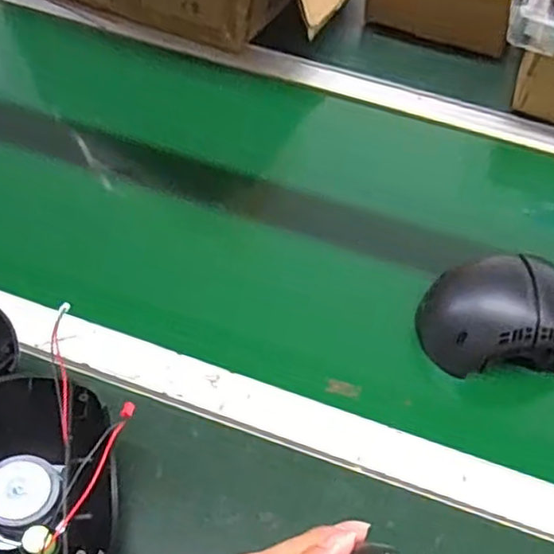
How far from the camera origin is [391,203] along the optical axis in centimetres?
93.3

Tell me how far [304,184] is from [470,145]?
23.5 centimetres

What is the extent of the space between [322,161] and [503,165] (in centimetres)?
23.2

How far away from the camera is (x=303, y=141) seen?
0.911m

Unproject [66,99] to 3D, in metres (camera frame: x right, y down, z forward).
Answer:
(-0.302, -0.236, 1.002)

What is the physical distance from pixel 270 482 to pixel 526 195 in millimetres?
585

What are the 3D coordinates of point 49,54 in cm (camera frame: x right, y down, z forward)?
(-31.2, -28.6, 97.5)

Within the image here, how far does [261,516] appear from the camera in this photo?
39.1 centimetres

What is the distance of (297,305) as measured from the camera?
1.058 m

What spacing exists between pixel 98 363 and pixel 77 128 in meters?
0.634

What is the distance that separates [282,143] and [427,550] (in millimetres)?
643

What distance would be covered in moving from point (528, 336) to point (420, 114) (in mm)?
404

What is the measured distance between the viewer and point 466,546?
0.392 metres

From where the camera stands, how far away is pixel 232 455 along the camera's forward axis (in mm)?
427

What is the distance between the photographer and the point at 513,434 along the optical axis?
100.3 cm

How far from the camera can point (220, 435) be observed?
43.9cm

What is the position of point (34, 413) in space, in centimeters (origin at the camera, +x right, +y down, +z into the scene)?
(-14.9, 8.5, 38.1)

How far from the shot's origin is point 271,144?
92.9 centimetres
